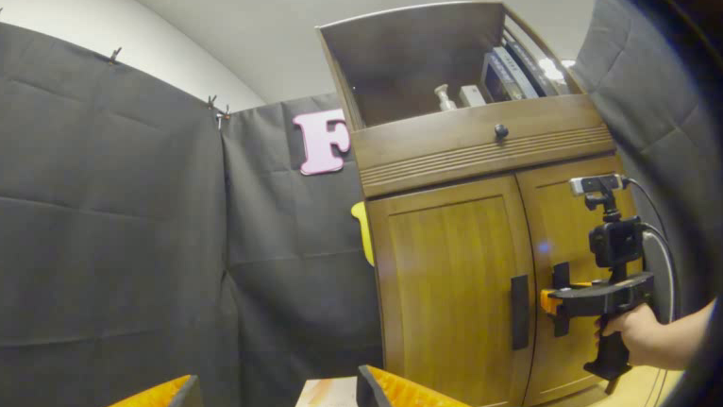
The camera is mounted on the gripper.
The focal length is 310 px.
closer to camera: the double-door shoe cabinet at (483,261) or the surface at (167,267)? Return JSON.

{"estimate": "double-door shoe cabinet at (483,261)"}

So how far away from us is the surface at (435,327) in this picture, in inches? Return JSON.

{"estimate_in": 21.2}

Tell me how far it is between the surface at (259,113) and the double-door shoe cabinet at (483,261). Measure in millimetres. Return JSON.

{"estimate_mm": 1344}

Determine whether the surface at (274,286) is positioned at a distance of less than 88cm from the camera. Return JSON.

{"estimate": false}

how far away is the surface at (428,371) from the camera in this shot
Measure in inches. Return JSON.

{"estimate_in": 20.5}

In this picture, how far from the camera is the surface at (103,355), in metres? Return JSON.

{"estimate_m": 0.457}

